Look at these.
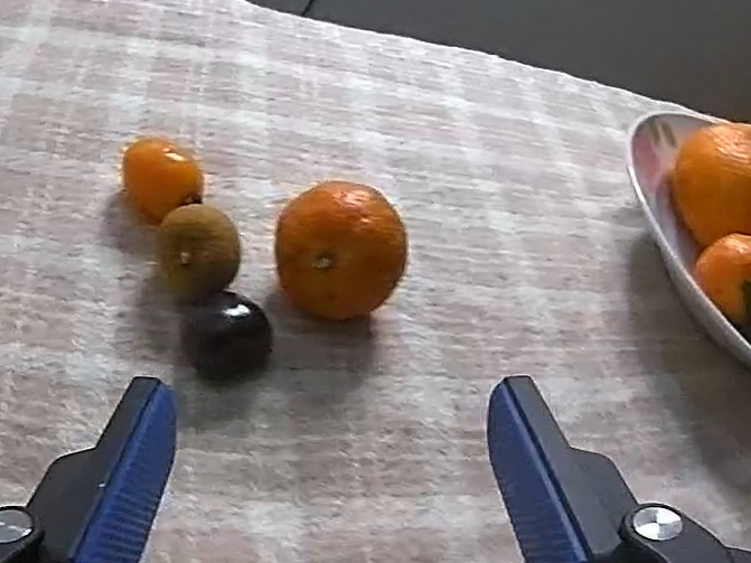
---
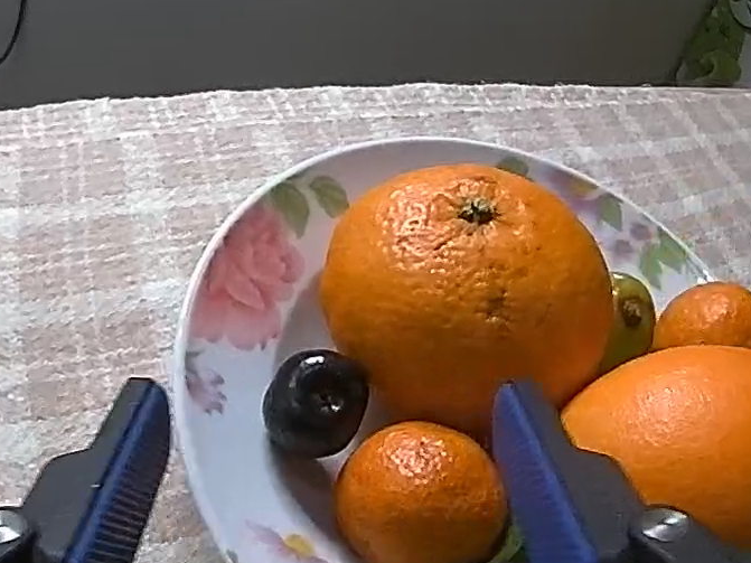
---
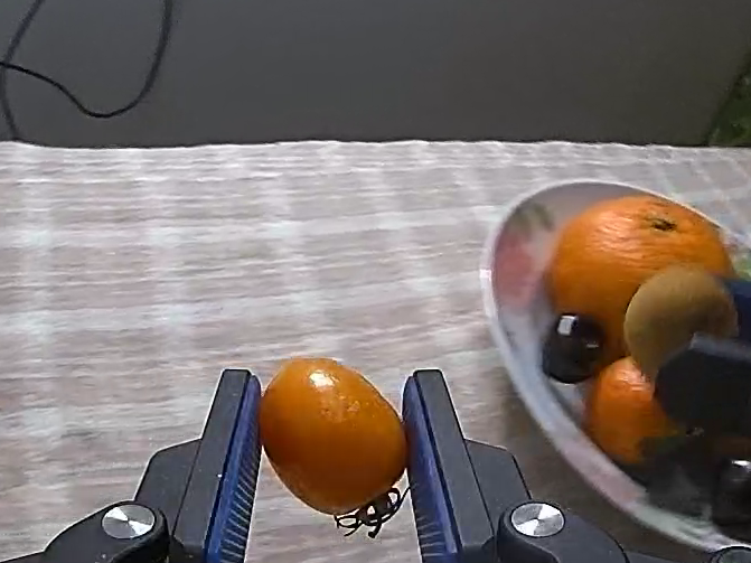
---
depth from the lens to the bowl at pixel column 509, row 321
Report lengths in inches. About 8.9 inches.
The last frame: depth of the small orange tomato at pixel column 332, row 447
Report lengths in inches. Roughly 4.3 inches.
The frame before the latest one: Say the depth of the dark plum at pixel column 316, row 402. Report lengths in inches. 5.6 inches or so.
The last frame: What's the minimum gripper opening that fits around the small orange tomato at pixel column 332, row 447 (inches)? I'd estimate 1.1 inches.
